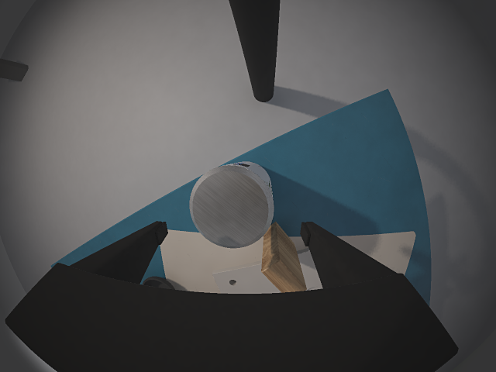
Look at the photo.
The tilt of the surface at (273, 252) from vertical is 0 deg.
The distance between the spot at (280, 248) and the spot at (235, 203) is 3.2 in.
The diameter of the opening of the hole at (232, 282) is 0.4 in.
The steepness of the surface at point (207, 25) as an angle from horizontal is 0 deg.
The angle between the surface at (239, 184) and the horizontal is 0 deg.
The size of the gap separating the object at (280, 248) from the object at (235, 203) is 1.1 in.
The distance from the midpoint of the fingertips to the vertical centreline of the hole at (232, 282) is 5.6 in.
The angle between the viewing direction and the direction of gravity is 10 deg.
